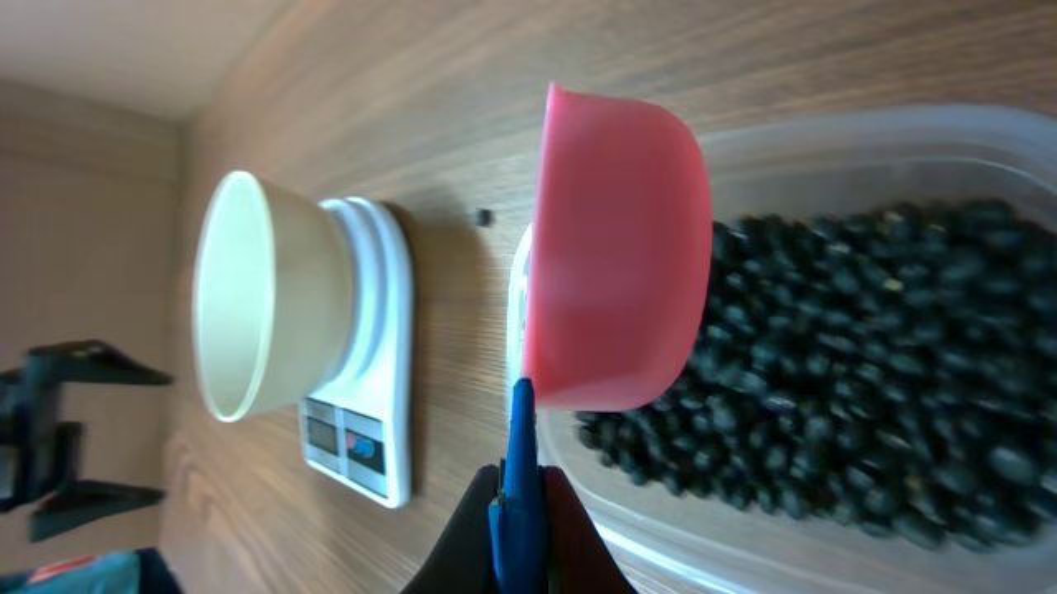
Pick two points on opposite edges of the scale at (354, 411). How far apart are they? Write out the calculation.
Physical span: about 21.5 cm
Opposite edges: (354, 488), (359, 198)
Span in the image = sqrt((359 - 354)^2 + (488 - 198)^2) = 290 px
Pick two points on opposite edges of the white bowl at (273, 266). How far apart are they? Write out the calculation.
Physical span: about 13.8 cm
Opposite edges: (273, 185), (273, 408)
Span in the image = 408 - 185 = 223 px
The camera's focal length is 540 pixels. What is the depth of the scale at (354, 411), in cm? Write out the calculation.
Depth = focal length * physical span / span in the image = 540 * 21.5 / 290 = 40.0 cm
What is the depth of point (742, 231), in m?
0.18
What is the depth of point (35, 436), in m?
0.38
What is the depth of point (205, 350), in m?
0.41
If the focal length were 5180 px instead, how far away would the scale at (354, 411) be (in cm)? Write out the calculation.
Depth = focal length * physical span / span in the image = 5180 * 21.5 / 290 = 384.0 cm
